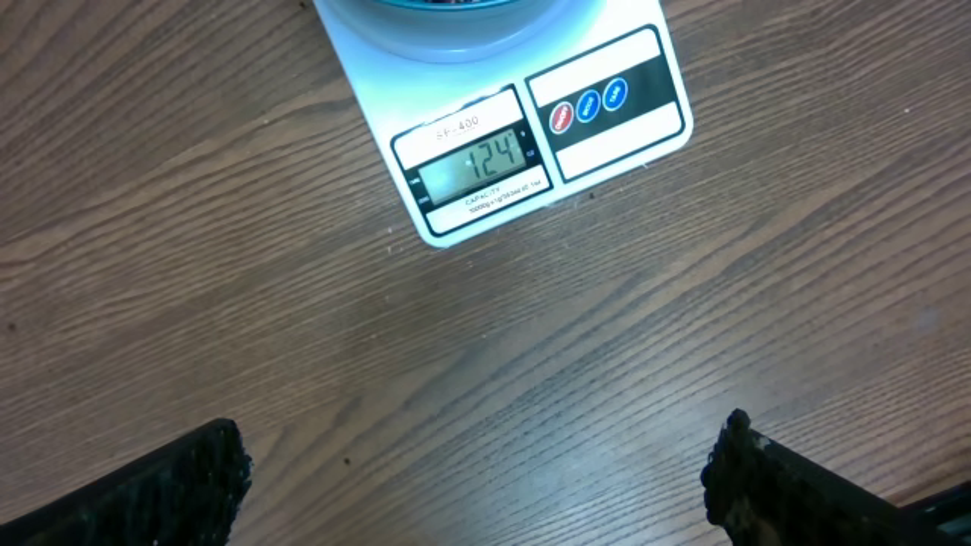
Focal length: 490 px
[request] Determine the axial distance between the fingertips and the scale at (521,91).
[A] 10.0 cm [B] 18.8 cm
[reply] B
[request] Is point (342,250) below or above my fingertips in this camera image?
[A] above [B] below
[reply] A
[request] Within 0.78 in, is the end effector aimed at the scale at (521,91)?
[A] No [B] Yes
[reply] A
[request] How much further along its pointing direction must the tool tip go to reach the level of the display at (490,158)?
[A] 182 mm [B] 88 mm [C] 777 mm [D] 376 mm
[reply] A
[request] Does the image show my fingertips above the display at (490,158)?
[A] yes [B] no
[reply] B
